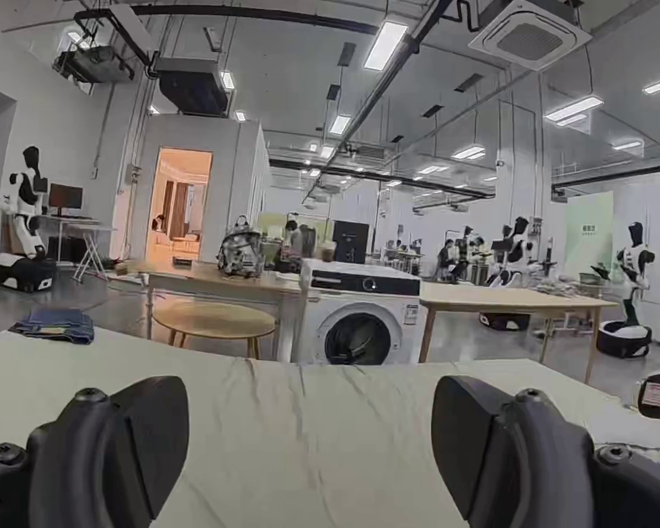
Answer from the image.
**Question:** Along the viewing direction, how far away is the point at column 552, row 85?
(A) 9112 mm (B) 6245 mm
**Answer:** B

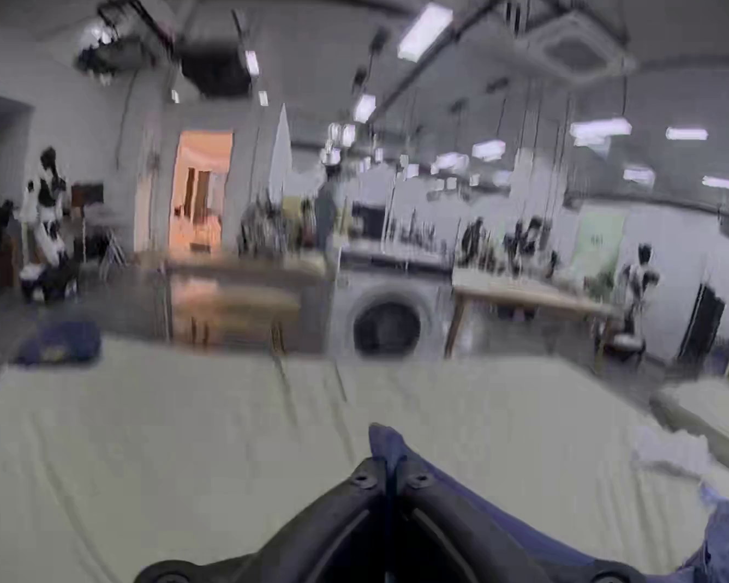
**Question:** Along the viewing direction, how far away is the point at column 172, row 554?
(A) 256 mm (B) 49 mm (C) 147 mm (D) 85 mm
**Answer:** A

